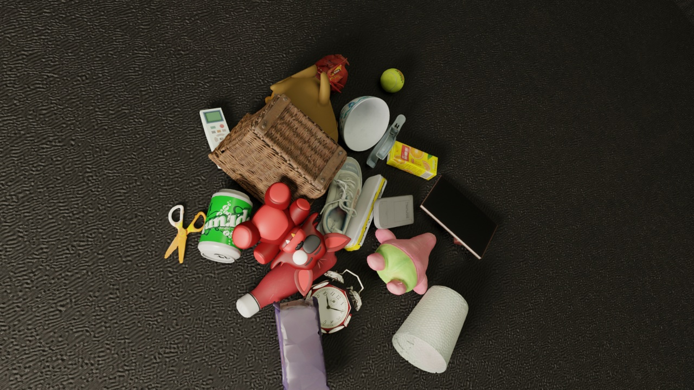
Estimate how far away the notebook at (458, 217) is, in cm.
133.0
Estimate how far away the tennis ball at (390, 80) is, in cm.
136.8
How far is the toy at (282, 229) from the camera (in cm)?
100.9
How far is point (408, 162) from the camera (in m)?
1.304
